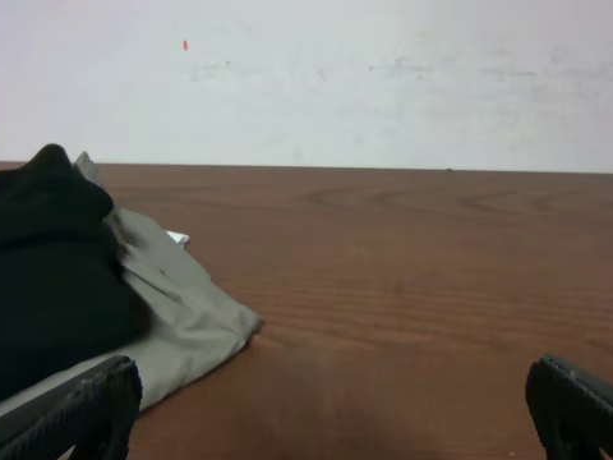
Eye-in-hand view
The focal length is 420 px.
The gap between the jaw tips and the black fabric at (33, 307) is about twenty-three centimetres.
